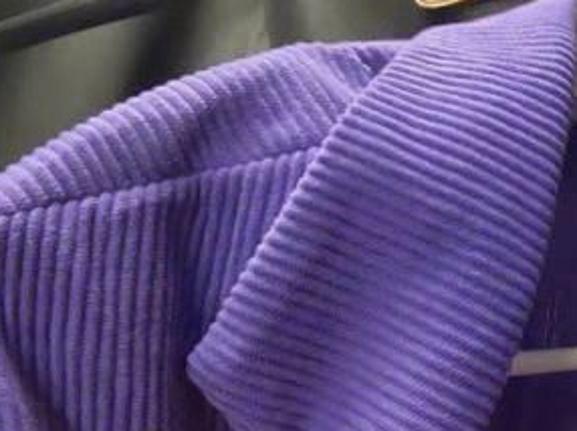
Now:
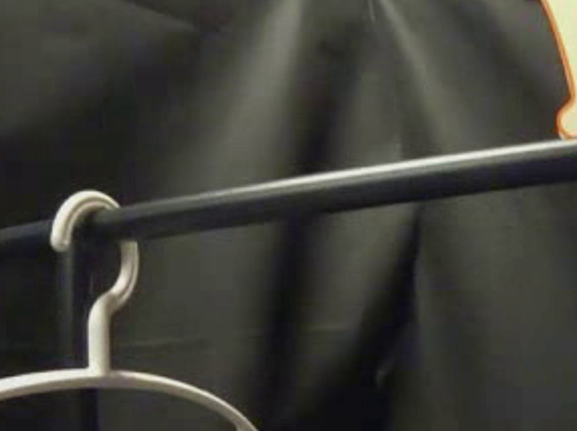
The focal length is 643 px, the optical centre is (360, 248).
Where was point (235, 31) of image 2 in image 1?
out of view
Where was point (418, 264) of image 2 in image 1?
hidden
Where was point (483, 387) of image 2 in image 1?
hidden
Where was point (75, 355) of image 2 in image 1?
out of view
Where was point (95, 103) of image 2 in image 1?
out of view
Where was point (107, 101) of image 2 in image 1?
out of view
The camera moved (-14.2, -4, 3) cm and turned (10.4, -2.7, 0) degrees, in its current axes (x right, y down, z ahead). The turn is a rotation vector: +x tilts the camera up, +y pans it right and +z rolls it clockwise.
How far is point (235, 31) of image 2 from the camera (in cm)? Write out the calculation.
Match in image 1: out of view, so can't triangulate
Estimated depth ≈ 68.5 cm
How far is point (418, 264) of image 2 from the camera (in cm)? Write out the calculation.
Match in image 1: hidden, so can't triangulate
Estimated depth ≈ 80.4 cm
